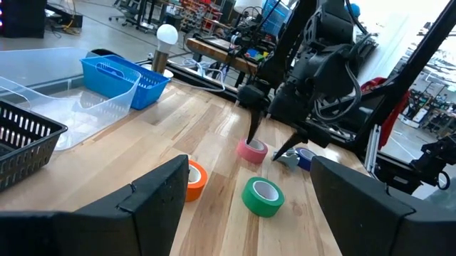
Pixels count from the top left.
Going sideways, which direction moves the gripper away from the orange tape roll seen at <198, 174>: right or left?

Right.

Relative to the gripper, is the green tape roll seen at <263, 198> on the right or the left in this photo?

Right.

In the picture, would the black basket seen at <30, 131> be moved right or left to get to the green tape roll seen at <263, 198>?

Right.

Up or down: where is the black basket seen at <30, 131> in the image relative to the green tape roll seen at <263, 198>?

Up.

